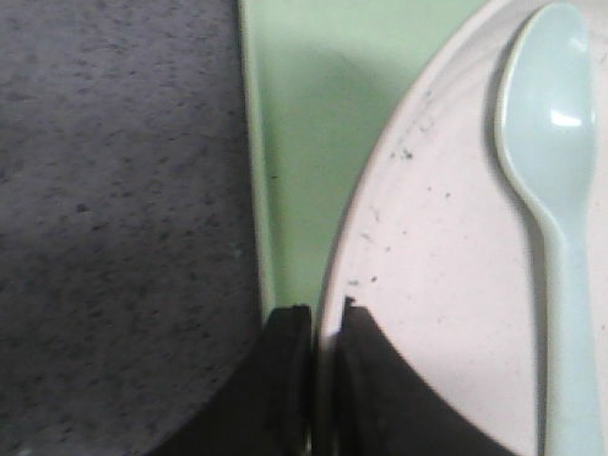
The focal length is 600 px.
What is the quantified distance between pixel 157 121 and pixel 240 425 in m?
0.187

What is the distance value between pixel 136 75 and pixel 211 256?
7.9 cm

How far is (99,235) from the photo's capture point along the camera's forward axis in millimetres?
221

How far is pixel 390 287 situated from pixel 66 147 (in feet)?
0.461

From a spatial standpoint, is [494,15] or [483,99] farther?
[483,99]

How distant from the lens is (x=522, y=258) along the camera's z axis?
0.542 ft

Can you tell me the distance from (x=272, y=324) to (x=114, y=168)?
14.1 centimetres

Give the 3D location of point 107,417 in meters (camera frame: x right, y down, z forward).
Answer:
(-0.066, 0.063, 0.207)

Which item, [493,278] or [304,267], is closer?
[493,278]

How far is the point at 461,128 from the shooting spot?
152 millimetres

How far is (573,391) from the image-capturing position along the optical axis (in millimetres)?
169

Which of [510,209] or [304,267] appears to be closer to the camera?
[510,209]

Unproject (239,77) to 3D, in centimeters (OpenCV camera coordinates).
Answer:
(-2.9, -6.7, 26.8)

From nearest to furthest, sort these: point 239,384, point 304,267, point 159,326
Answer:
point 239,384 < point 159,326 < point 304,267

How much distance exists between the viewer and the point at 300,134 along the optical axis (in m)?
0.278

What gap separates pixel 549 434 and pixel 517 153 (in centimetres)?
7.9

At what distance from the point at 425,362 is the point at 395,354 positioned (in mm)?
53

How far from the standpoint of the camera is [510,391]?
0.163 m

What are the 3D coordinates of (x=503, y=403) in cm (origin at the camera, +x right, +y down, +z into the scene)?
(5.3, 4.7, 16.2)

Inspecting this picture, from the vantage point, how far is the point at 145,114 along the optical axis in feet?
0.789

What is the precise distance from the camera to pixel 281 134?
0.894 feet

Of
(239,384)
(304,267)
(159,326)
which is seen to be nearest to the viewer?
(239,384)

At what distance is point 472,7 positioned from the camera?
373mm
